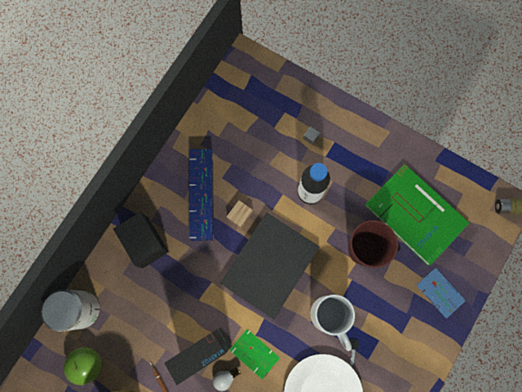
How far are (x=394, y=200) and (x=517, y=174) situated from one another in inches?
41.06

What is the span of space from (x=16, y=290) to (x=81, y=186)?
40.59 inches

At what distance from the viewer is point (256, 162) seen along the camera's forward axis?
108.9 centimetres

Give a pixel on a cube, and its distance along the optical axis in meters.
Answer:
[311,135], 1.076 meters

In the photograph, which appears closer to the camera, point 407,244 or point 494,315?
point 407,244

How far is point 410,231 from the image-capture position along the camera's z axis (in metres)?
1.042

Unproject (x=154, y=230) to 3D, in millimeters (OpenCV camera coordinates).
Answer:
(-214, 70, 1030)

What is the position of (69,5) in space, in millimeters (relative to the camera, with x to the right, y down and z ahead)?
(-751, -748, 2015)

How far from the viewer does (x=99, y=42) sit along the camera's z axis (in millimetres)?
1981

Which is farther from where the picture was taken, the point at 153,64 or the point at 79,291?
the point at 153,64

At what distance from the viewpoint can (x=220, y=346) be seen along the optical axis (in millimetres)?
852

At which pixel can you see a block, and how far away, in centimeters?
[240,214], 104.2 centimeters

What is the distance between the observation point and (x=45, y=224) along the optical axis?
1.834m

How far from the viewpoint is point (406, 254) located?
3.436 ft

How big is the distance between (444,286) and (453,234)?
0.105 metres

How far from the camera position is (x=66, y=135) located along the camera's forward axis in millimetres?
1902

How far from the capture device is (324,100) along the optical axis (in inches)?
44.02

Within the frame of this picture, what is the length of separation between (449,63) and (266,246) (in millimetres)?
1312
